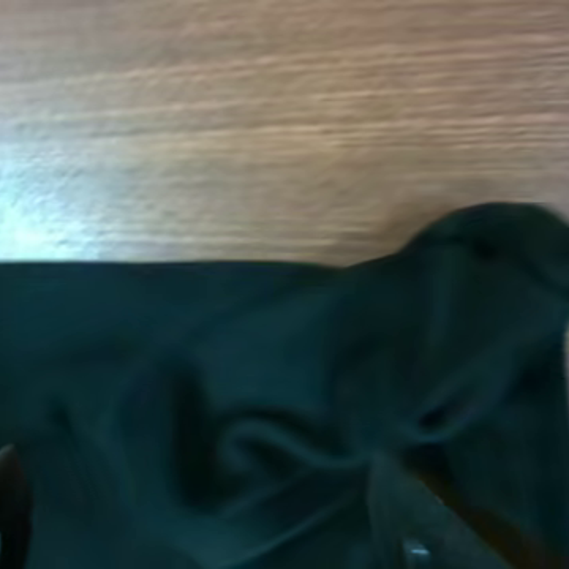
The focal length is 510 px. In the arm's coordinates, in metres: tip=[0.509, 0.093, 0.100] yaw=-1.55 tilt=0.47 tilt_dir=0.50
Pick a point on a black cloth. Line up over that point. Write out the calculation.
Black cloth: at (233, 402)
Going straight down, the gripper lands at: (275, 371)
Error right in the picture ≈ -0.016 m
Error up in the picture ≈ -0.013 m
Picture right, in the arm's axes = (cos(yaw), sin(yaw)) = (cos(-1.55), sin(-1.55)) = (0.021, -1.000)
Picture up, in the arm's axes = (-sin(yaw), cos(yaw)) = (1.000, 0.021)
Move = error right × picture right + error up × picture up = -0.016 × (0.021, -1.000) + (-0.013) × (1.000, 0.021) = (-0.013, 0.016) m
Target = tip + move = (0.509, 0.093) + (-0.013, 0.016) = (0.496, 0.109) m
Distance to move = √((-0.013)² + 0.016²) = 0.021 m
Lined up before moving (within 0.02 m)? 0.021 ≥ 0.02, so no
